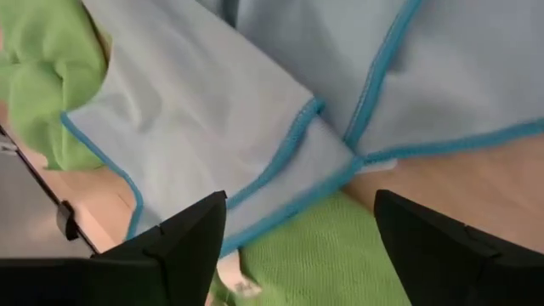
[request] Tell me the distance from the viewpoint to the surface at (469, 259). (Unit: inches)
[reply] About 2.4 inches from the camera.
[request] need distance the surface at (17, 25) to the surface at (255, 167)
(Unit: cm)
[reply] Estimated: 31.0 centimetres.
